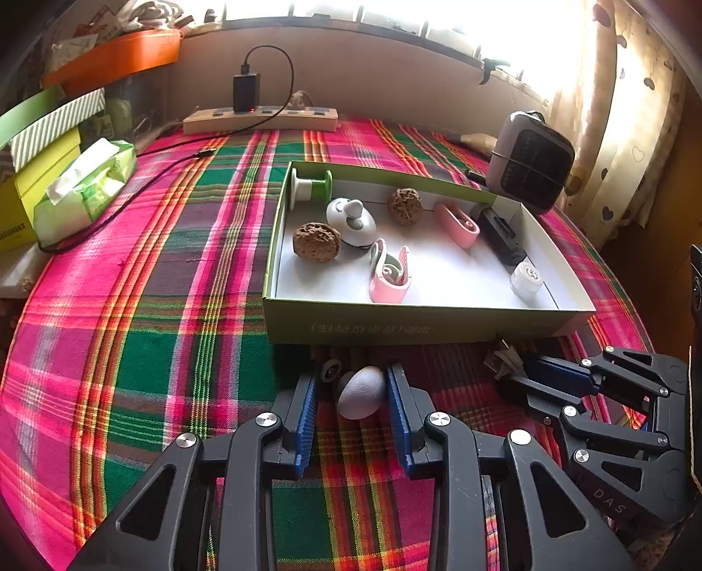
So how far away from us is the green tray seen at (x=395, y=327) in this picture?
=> 0.126 meters
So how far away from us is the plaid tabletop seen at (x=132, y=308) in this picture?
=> 0.128 meters
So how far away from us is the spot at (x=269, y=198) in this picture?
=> 0.214 meters
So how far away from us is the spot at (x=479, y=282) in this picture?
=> 0.192 meters
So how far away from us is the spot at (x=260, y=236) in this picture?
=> 0.183 meters
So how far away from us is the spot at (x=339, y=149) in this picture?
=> 0.311 meters
